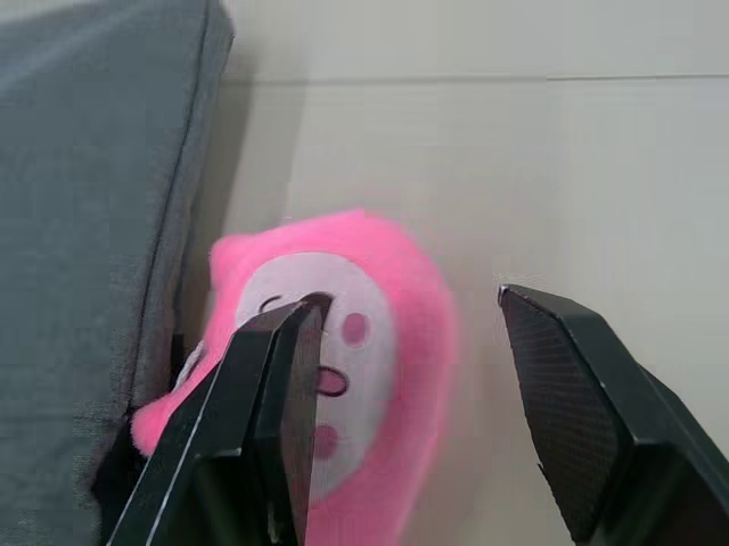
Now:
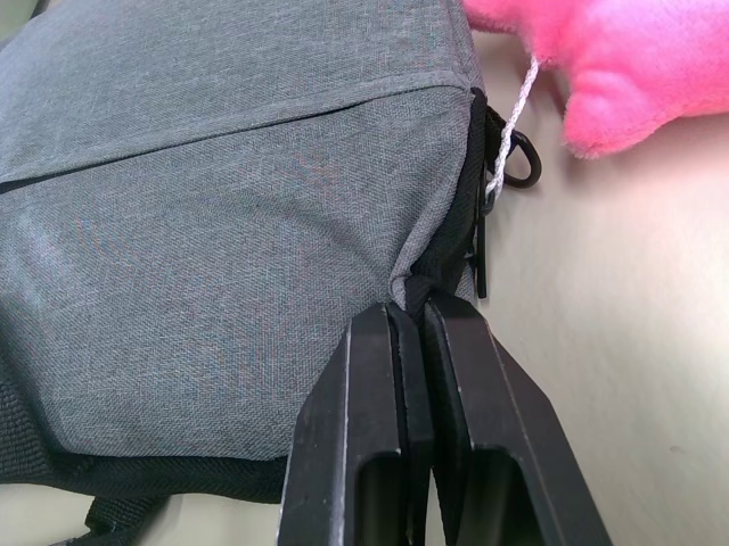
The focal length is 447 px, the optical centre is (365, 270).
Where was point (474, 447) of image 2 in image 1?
on the gripper
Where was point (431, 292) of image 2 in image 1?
on the gripper
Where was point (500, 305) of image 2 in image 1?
out of view
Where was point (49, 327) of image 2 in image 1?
out of view
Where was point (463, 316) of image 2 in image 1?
on the gripper
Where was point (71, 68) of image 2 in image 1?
out of view
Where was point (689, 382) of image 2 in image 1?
out of view
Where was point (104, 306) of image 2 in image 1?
out of view
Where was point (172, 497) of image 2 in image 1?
out of view
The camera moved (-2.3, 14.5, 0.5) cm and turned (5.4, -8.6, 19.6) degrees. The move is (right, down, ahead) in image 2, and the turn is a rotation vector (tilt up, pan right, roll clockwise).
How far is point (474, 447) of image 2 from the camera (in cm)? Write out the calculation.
In image 1: it moves with the camera, so can't triangulate
Depth ≈ 5.7 cm
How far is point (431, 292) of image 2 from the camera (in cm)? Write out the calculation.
In image 1: it moves with the camera, so can't triangulate
Depth ≈ 9.0 cm
